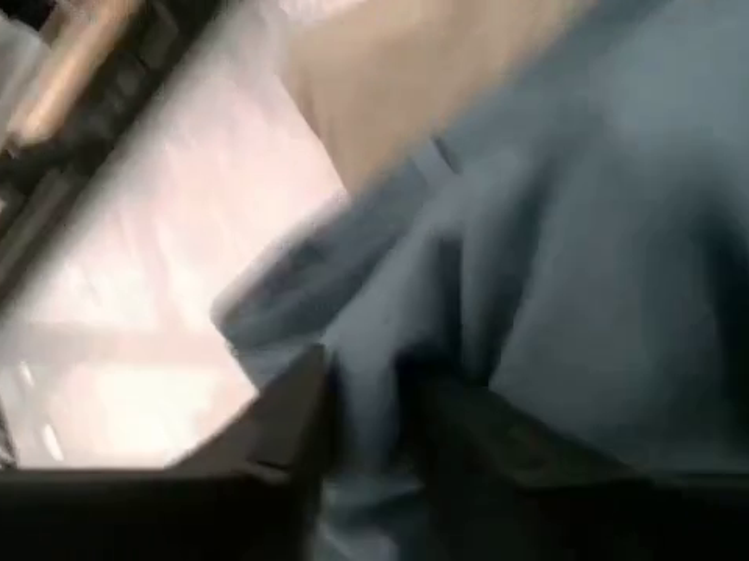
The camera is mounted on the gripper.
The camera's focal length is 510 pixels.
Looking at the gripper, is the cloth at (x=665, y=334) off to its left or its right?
Right.
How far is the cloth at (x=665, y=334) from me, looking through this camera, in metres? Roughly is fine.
0.11 metres.
